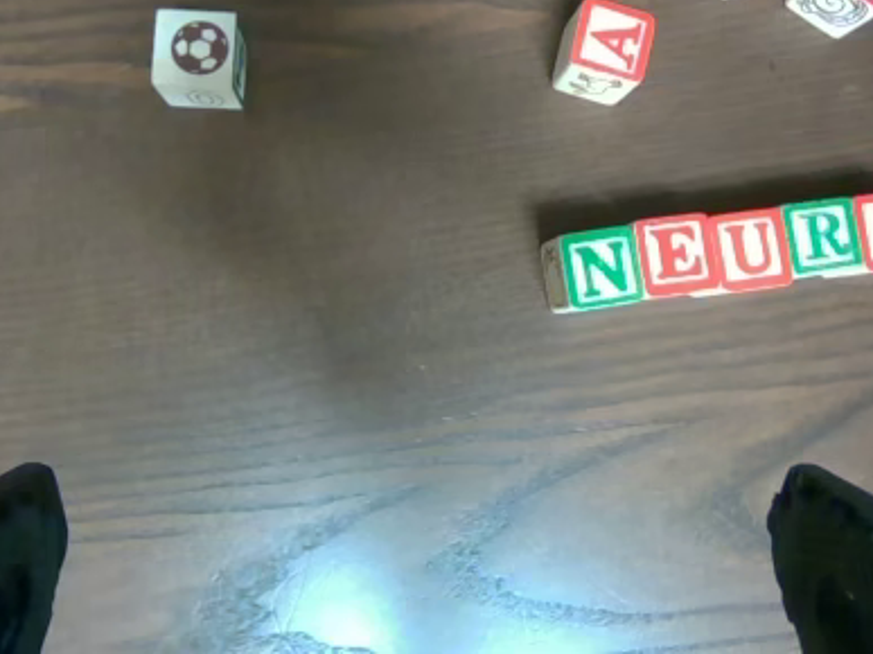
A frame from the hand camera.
depth reading for the cube at [607, 50] ... 11.2 inches
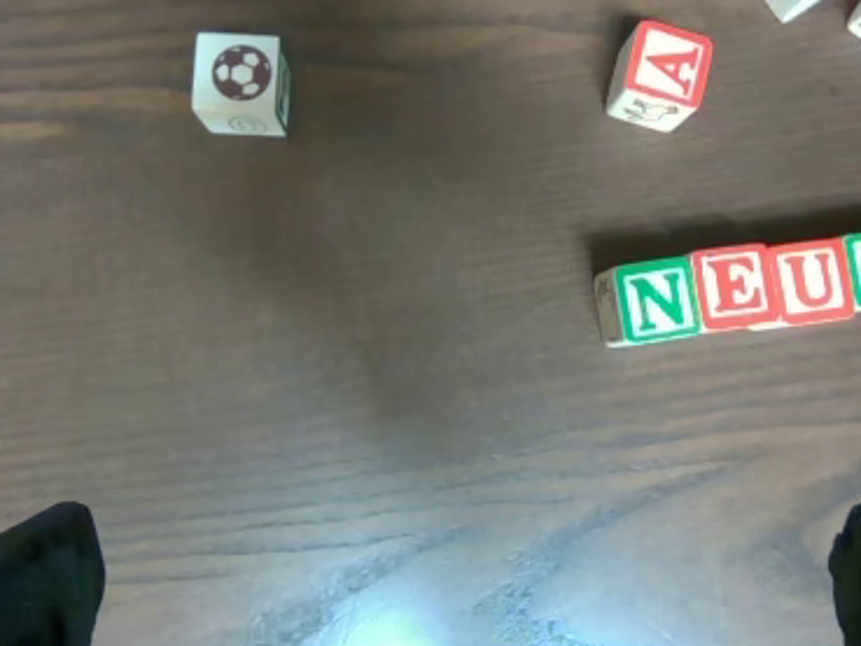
depth reading for the football-picture cube at [243, 82] ... 10.8 inches
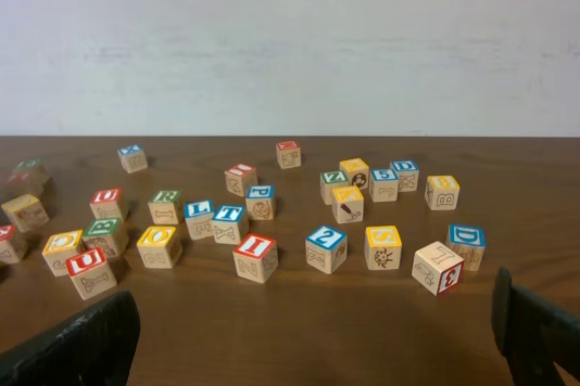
depth reading for the cubes at [326, 251] ... 12.6 inches
